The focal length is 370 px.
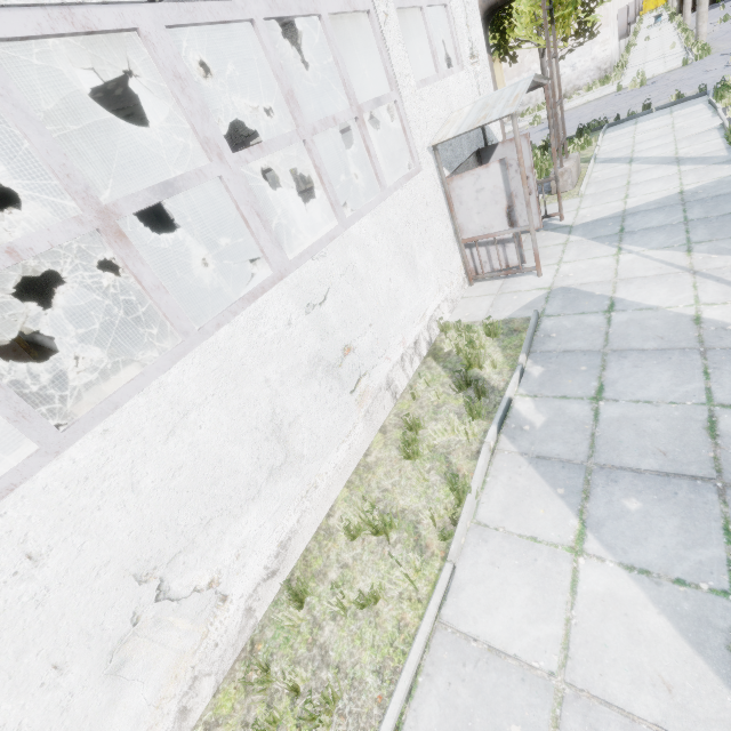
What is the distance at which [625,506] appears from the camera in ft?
11.2

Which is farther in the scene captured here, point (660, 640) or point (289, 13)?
point (289, 13)

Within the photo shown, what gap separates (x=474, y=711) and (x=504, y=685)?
0.28 meters

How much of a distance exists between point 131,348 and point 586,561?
16.9 meters

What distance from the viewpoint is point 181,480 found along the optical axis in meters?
3.28

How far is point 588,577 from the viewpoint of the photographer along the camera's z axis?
309cm

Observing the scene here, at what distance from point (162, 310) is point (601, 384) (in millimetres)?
5044

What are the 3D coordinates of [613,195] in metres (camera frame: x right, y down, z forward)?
(6.23, -4.25, 9.16)

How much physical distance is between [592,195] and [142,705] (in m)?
12.7

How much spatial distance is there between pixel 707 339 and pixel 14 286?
22.5 meters

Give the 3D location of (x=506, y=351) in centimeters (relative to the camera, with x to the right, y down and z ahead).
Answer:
(229, -23, 594)

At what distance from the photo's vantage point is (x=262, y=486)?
396 cm

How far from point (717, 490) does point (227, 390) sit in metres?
4.58

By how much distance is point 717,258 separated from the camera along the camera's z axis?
5703 millimetres

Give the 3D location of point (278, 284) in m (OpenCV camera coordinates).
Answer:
(-0.98, -0.91, 4.11)

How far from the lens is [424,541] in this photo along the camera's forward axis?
3.92 m

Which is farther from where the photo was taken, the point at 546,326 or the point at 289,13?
the point at 546,326

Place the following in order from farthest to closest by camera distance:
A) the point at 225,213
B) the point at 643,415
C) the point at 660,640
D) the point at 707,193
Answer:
the point at 225,213 > the point at 707,193 > the point at 643,415 > the point at 660,640

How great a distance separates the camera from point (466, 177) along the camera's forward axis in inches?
286

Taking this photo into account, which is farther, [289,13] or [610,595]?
[289,13]

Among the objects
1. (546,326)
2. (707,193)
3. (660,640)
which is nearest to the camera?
(660,640)

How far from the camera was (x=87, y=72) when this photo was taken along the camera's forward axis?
26.3 ft

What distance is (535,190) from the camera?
8.62 metres
